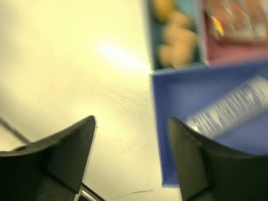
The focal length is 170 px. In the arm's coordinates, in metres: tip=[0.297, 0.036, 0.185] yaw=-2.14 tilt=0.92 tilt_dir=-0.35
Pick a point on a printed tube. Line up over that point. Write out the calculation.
Printed tube: pixel (234, 111)
Going straight down, the gripper lands at: (151, 113)
Error right in the picture ≈ 0.115 m
Error up in the picture ≈ 0.004 m
Picture right, in the arm's axes = (cos(yaw), sin(yaw)) = (cos(-2.14), sin(-2.14)) = (-0.539, -0.842)
Picture up, in the arm's axes = (-sin(yaw), cos(yaw)) = (0.842, -0.539)
Move = error right * picture right + error up * picture up = 0.115 * (-0.539, -0.842) + 0.004 * (0.842, -0.539) = (-0.059, -0.099) m
Goal = tip + move = (0.297, 0.036) + (-0.059, -0.099) = (0.238, -0.063) m
Distance to move = sqrt((-0.059)^2 + (-0.099)^2) = 0.115 m
Lined up before moving (within 0.02 m)? 0.115 >= 0.02, so no
